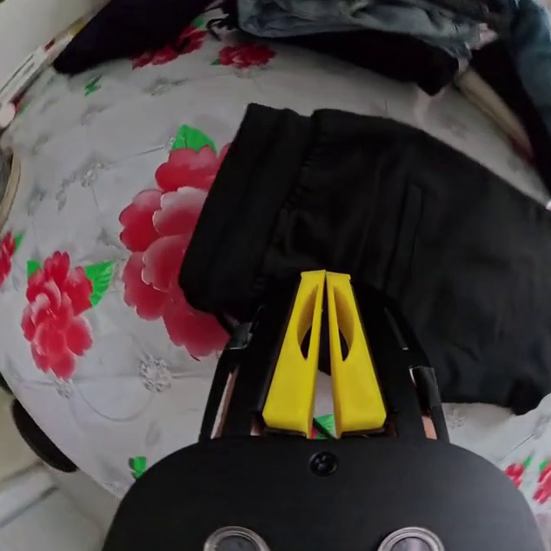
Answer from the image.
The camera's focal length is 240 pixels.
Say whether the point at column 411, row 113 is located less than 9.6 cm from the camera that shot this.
no
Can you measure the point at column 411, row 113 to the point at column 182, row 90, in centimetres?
28.0 cm
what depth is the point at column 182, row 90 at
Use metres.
0.238 m
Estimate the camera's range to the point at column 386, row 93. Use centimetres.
23.3 cm
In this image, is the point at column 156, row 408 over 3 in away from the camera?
yes
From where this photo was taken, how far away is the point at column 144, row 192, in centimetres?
21.4 cm
